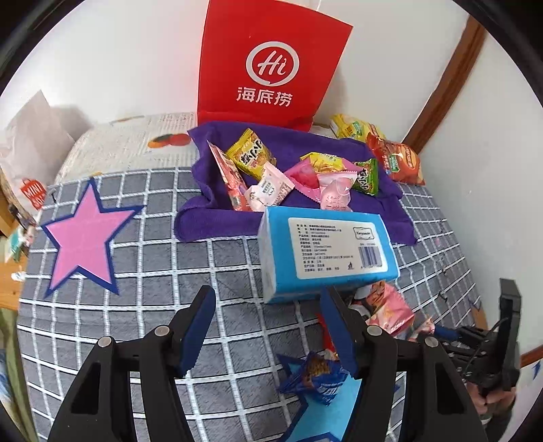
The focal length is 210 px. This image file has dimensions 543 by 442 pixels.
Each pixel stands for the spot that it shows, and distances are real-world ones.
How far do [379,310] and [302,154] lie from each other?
29.5 cm

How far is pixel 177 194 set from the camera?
0.854 feet

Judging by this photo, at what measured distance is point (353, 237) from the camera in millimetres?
215

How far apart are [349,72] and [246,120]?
1.000 feet

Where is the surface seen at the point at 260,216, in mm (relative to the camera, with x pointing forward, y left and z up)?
(234, 9, 22)

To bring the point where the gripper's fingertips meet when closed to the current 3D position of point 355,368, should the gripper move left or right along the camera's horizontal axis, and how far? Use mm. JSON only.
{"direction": "right", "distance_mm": 32}

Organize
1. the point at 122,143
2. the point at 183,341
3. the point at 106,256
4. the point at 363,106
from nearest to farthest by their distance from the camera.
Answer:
the point at 183,341, the point at 106,256, the point at 122,143, the point at 363,106

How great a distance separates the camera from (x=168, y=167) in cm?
28.3

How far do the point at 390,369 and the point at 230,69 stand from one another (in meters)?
0.373

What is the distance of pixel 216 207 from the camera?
22.0 centimetres

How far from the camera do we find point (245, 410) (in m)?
0.147

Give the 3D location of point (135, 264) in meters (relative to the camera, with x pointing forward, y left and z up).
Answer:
(0.201, 0.150, -0.032)

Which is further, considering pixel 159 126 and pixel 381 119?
pixel 381 119

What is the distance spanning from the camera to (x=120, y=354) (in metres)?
0.058

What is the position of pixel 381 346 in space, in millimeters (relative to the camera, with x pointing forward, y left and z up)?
(61, -42, -41)

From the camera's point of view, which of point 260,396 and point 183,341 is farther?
point 260,396

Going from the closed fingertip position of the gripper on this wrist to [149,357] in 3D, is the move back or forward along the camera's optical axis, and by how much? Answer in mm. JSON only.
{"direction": "back", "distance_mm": 76}

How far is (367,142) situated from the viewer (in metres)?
0.413

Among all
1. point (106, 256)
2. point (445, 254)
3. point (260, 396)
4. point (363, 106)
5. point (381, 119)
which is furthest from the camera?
point (381, 119)

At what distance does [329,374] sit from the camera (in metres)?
0.164

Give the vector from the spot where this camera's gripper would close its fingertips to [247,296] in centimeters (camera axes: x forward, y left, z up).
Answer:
(8.5, 2.2, -2.9)

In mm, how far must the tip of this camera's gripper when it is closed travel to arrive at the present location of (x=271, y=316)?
93

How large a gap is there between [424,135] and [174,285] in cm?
82.8

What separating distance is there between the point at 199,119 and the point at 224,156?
128 millimetres

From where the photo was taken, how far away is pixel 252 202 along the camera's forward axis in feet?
0.840

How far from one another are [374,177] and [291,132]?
171mm

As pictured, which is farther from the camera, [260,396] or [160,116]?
[160,116]
